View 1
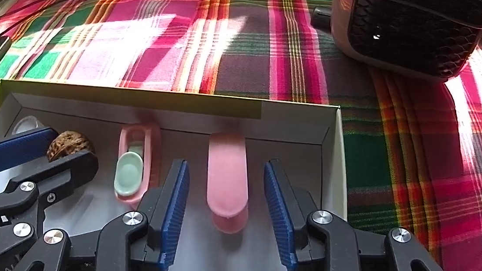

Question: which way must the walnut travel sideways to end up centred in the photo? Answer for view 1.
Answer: right

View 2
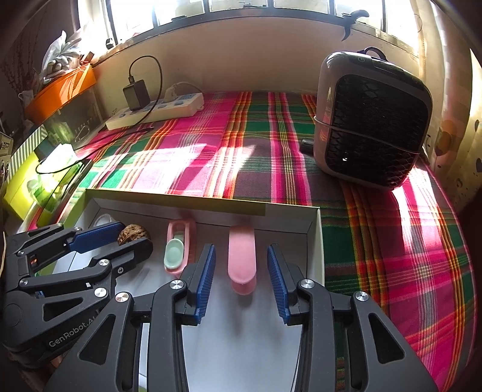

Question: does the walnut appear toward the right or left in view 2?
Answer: left

